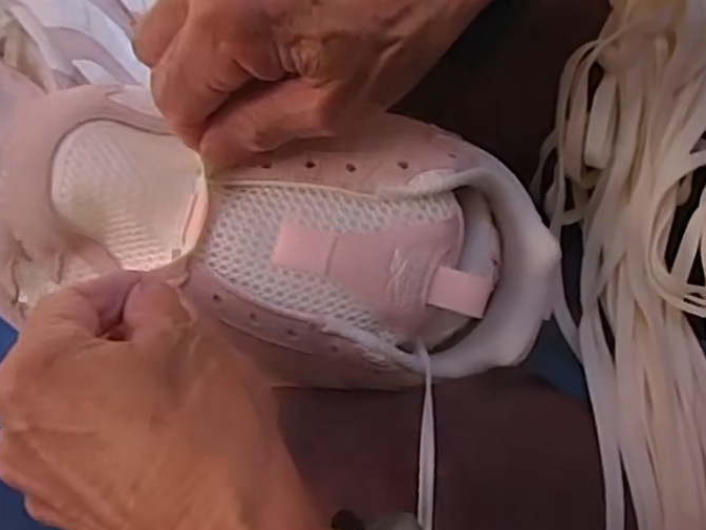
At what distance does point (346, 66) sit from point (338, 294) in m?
0.086

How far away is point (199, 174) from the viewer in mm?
284

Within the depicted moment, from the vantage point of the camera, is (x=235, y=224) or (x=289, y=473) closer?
(x=289, y=473)

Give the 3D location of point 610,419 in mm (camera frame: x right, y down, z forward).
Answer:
(114, 68, 309)

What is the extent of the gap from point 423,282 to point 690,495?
0.479 feet

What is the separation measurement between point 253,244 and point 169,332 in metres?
0.065

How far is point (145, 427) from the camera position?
19.2 cm

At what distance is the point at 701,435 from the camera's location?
0.959 ft

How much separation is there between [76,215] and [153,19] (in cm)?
8.6

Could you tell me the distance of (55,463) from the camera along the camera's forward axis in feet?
0.660

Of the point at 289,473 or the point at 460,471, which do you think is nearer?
the point at 289,473

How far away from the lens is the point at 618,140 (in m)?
0.321

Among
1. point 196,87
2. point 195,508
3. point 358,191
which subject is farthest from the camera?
point 358,191

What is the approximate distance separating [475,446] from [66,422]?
15.7 centimetres

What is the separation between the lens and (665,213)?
31.0cm

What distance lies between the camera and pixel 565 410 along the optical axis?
0.314m

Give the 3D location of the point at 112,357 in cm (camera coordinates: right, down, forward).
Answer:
(-6.5, 2.6, 21.0)

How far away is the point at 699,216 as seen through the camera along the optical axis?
31.9 cm

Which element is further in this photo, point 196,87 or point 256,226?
point 256,226

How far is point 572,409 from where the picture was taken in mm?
315

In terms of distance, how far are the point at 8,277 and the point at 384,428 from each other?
0.574 ft

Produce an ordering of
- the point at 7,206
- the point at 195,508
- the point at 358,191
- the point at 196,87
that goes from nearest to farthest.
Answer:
the point at 195,508, the point at 196,87, the point at 358,191, the point at 7,206

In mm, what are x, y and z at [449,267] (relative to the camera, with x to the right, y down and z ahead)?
(38, 1, 275)
